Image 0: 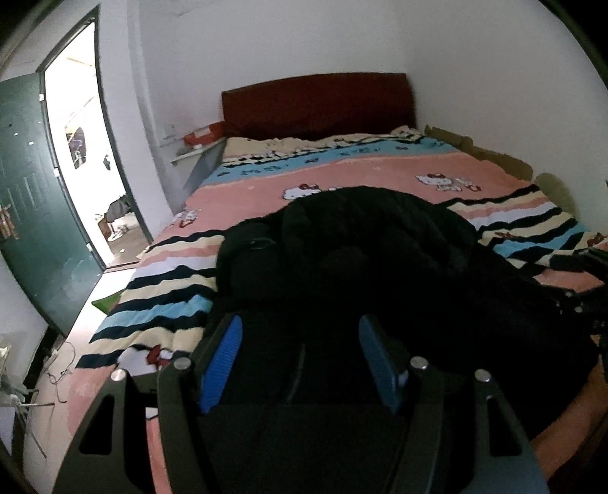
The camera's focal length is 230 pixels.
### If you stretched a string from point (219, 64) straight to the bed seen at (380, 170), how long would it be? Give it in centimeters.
153.6 cm.

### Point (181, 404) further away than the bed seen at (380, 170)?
No.

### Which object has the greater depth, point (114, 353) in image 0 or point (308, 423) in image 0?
Point (114, 353) in image 0.

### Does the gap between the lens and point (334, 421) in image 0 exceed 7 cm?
Yes.

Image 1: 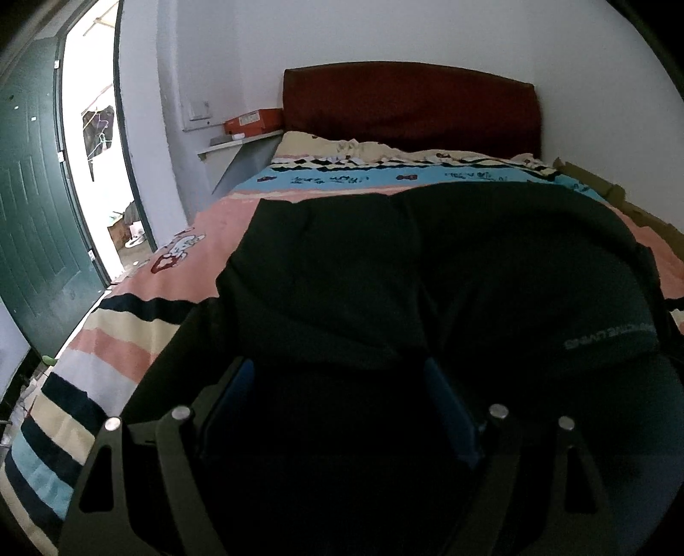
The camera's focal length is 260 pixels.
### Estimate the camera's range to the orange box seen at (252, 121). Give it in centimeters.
105.3 cm.

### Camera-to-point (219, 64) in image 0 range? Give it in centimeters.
127.9 cm.

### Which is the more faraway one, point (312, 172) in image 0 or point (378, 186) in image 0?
Point (312, 172) in image 0.

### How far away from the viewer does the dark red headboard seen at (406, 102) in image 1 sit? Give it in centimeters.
104.8 cm.

